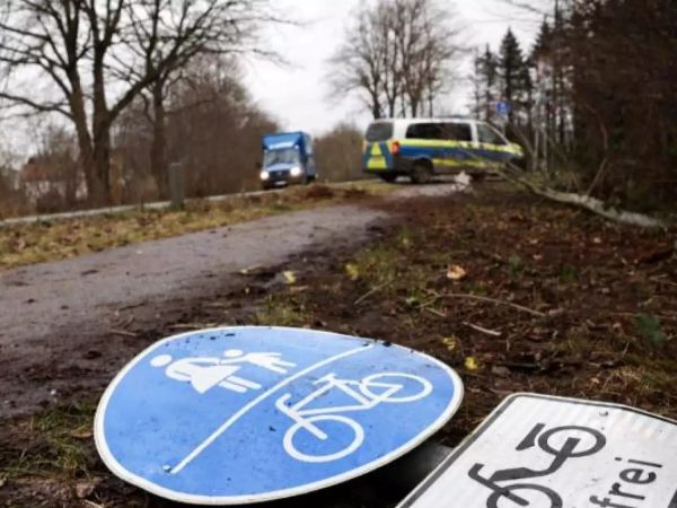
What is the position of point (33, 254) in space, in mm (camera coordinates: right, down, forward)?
(-2862, 5, 6201)

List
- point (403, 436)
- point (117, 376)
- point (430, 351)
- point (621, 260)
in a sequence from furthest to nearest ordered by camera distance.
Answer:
point (621, 260) > point (430, 351) > point (117, 376) > point (403, 436)

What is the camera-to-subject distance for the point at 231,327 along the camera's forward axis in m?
2.77

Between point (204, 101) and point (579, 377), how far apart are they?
2649 centimetres

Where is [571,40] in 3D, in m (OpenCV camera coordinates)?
(2.61, -2.39, 7.25)

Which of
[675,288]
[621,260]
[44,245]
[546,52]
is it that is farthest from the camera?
[546,52]

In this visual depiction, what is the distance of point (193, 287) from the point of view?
4.42 meters

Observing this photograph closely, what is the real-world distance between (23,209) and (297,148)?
50.2 feet

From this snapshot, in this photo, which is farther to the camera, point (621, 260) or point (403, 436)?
point (621, 260)

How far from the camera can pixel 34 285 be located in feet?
15.7

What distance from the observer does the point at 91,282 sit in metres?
4.74

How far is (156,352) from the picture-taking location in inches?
97.5

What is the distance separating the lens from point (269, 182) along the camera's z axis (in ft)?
82.6

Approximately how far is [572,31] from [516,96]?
9.41 feet

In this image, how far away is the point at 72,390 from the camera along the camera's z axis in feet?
8.23

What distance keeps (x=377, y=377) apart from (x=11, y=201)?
10.5m

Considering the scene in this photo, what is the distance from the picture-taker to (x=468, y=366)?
8.86 ft

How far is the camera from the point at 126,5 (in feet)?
72.0

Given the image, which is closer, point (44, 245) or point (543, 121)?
point (44, 245)

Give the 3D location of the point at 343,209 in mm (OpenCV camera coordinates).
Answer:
(89, -749, 10978)

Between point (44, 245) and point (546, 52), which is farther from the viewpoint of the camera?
point (546, 52)

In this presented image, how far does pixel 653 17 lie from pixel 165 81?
22.3 m

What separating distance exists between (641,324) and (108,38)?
888 inches
